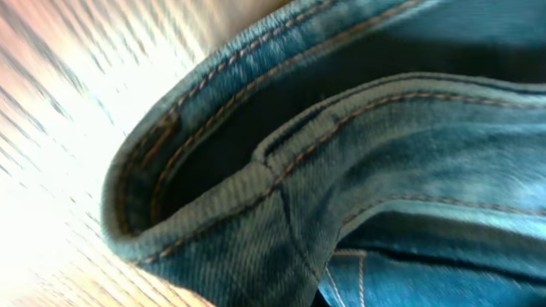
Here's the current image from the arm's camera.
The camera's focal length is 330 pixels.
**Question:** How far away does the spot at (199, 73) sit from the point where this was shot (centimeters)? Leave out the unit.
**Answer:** 7.4

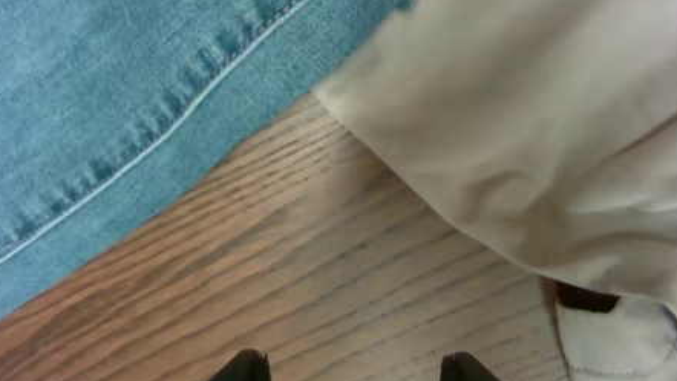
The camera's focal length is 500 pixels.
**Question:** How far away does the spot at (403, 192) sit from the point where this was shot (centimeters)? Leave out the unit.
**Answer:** 18.2

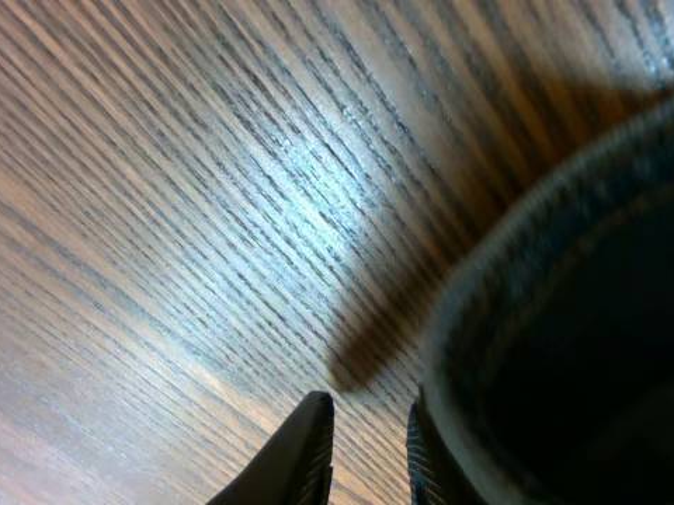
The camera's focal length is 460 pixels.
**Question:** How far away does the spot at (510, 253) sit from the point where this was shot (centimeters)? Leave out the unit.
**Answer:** 6.3

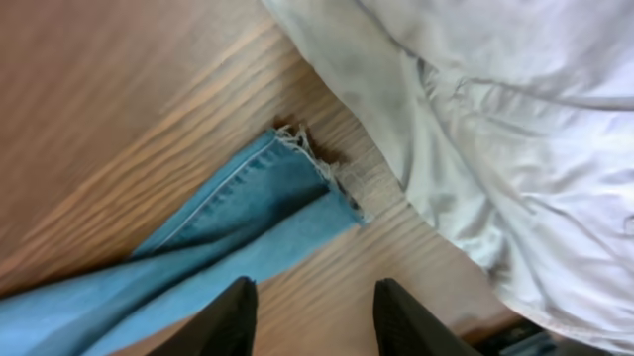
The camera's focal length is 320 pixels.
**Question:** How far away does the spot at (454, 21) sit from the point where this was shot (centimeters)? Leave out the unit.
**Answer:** 17.5

